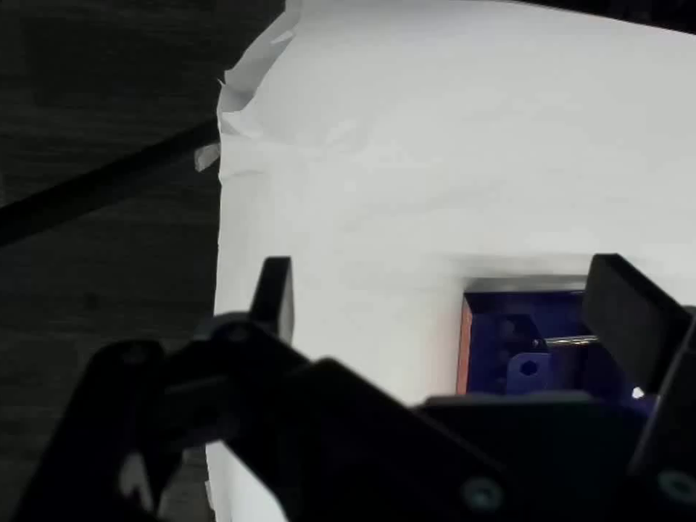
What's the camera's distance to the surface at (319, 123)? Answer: roughly 0.352 m
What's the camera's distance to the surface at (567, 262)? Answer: roughly 0.381 m
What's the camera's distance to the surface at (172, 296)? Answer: roughly 1.376 m
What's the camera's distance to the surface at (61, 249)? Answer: roughly 1.348 m
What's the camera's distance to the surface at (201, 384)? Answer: roughly 0.102 m
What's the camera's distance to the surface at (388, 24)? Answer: roughly 0.325 m
